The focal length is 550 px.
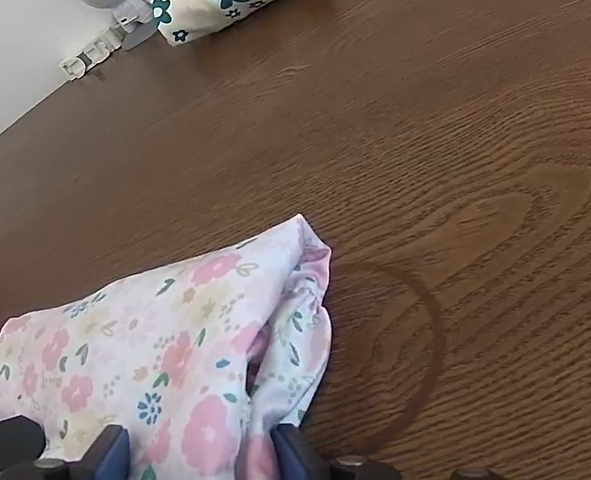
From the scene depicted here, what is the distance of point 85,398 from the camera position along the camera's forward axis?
0.146 m

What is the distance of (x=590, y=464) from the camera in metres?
0.118

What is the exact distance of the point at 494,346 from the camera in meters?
0.155

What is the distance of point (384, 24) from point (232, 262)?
23.4 centimetres

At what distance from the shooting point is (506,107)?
22.0cm

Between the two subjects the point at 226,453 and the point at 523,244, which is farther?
the point at 523,244

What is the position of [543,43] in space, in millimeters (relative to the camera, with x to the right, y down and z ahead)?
(122, -96, 238)

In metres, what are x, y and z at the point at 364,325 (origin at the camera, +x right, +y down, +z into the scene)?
(0.024, 0.028, 0.186)

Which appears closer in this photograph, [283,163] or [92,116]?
[283,163]

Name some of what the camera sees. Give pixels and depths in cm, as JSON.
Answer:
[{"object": "pink floral garment", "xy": [159, 366], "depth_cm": 13.9}]

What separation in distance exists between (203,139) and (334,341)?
199mm

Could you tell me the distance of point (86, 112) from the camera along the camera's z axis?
1.811 feet

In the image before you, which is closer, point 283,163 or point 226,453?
point 226,453

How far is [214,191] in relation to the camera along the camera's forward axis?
29.3cm

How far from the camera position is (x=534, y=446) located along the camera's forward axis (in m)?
0.129

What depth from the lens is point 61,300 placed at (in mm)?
305

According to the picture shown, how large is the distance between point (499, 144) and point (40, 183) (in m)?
0.414

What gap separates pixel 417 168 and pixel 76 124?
43.4cm
